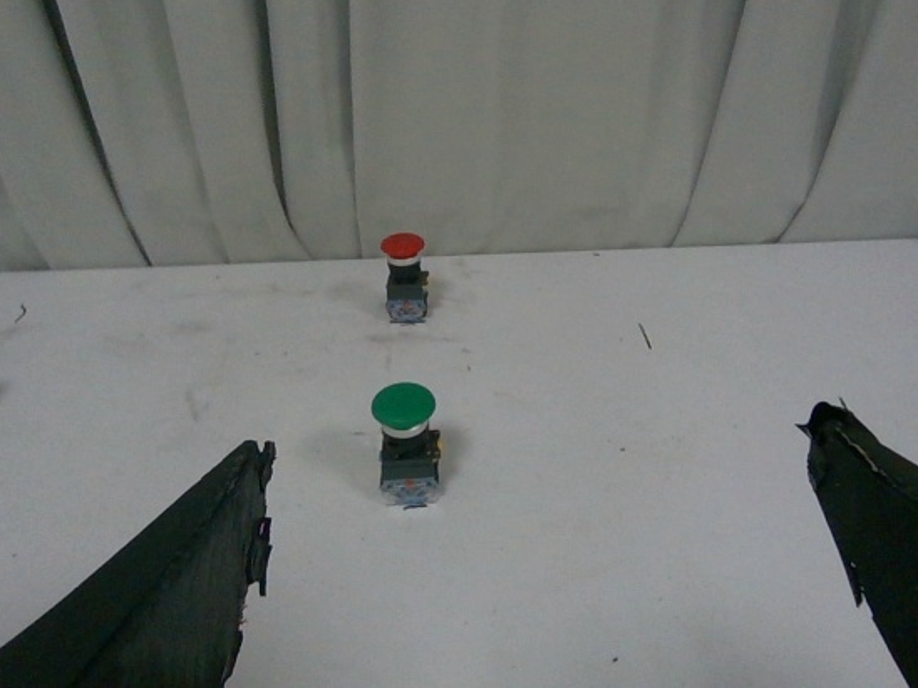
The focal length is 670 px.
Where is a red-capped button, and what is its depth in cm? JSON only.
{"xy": [399, 245], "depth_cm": 58.2}
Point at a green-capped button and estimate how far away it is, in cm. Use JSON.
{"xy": [402, 404], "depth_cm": 39.9}
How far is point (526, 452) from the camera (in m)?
0.465
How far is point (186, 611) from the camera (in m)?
0.076
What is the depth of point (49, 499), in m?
0.439
